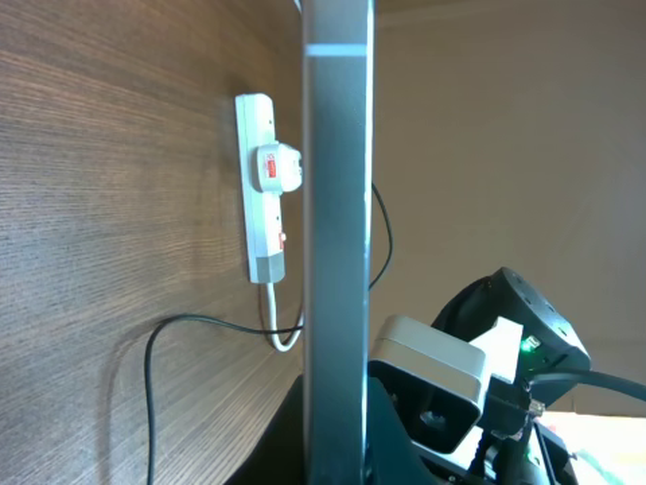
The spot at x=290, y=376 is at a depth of 581 millimetres.
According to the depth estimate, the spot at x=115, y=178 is 291 millimetres from the camera.
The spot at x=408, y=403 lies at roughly 158 millimetres from the camera.
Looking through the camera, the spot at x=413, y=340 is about 154 millimetres away.
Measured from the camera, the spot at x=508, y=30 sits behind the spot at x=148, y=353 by 414 millimetres.
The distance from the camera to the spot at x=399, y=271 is 831 millimetres.
